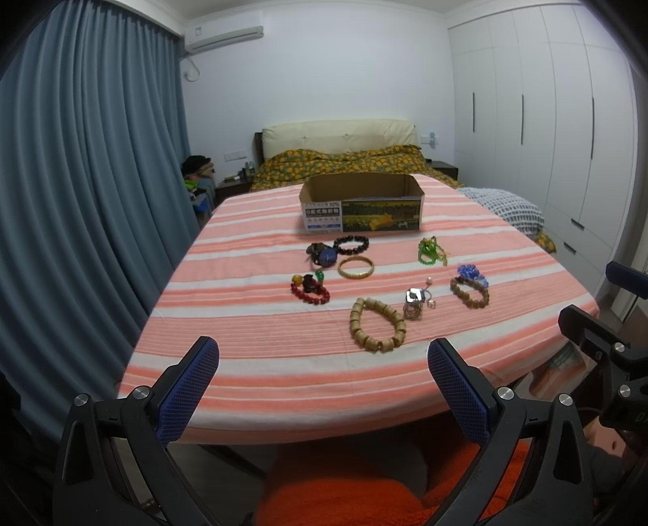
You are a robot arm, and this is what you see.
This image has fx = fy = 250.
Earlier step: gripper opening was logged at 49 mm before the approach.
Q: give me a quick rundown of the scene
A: A bedroom with a table in the foreground, where several bracelets and small trinkets are spread out in front of a box. Behind it are a bed, a wall-mounted air conditioner, tall wardrobes on the right and long curtains on the left. Black gripper jaws show along the bottom.
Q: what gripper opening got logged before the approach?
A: 49 mm
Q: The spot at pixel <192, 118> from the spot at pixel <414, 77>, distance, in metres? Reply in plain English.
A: 2.56 metres or so.
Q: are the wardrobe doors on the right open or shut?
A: shut
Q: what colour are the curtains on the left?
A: blue-grey
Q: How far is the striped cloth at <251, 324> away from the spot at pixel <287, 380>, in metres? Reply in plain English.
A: It's about 0.12 metres.
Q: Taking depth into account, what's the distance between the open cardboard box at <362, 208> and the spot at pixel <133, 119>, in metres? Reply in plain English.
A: Around 1.81 metres, point to point.
